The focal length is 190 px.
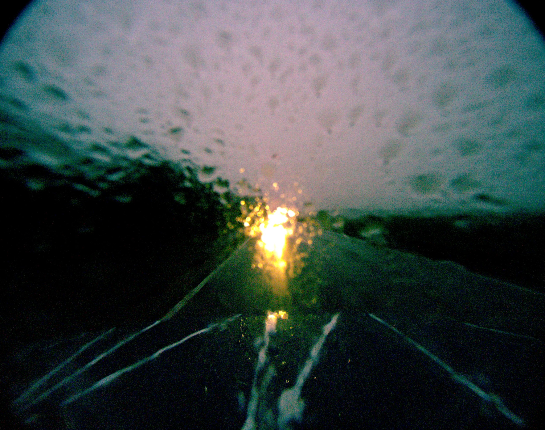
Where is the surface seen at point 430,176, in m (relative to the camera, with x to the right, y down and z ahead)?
(1.53, -0.40, 1.86)

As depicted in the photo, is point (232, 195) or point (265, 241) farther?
point (232, 195)

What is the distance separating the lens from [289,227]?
23786 millimetres

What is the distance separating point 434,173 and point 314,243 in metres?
9.30

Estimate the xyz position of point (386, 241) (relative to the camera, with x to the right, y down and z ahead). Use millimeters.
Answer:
(6600, 1415, 11230)

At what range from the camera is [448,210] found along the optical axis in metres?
1.95

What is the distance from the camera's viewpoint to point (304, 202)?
2.56m

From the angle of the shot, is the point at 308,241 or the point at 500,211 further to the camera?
the point at 308,241

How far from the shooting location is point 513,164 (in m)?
1.66

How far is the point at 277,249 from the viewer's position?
9.19 metres

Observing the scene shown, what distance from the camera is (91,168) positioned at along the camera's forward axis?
909cm

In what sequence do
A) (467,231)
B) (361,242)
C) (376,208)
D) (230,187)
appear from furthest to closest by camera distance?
(230,187) → (467,231) → (361,242) → (376,208)

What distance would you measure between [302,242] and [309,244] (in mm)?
1141

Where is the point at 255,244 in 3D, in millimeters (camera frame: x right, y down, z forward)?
(-1079, 1581, 11271)

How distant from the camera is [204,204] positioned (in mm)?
21095

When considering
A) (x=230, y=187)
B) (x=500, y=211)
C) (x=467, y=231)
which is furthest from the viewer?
(x=230, y=187)

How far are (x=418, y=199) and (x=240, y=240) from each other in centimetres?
1225

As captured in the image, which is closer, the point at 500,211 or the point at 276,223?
the point at 500,211

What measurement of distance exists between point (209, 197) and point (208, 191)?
8.87 feet

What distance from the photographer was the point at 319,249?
909 cm

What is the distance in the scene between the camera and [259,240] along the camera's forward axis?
12.7 meters

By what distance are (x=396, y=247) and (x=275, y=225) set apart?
19.3 meters

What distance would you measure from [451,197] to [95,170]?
12.5 m
